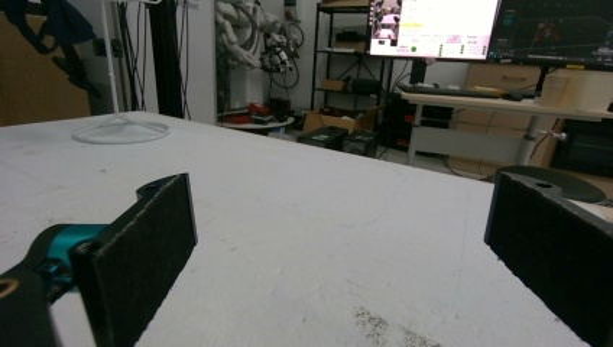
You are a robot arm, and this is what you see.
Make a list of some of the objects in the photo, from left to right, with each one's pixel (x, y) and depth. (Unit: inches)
1. cardboard box: [32, 88], 62.6 in
2. white wire stand: [117, 129], 20.7 in
3. white desk: [247, 126], 119.4 in
4. white desk: [299, 245], 9.4 in
5. black metal shelf: [323, 52], 122.2 in
6. black box: [326, 136], 69.6 in
7. cardboard box: [327, 84], 126.0 in
8. cardboard box: [353, 120], 101.9 in
9. cardboard box: [360, 46], 119.6 in
10. black box: [362, 143], 71.0 in
11. black keyboard: [405, 87], 59.4 in
12. computer monitor: [438, 29], 61.2 in
13. white desk: [447, 142], 70.0 in
14. beige container: [554, 87], 48.5 in
15. computer monitor: [567, 33], 55.7 in
16. black office chair: [574, 188], 40.6 in
17. beige container: [584, 90], 46.4 in

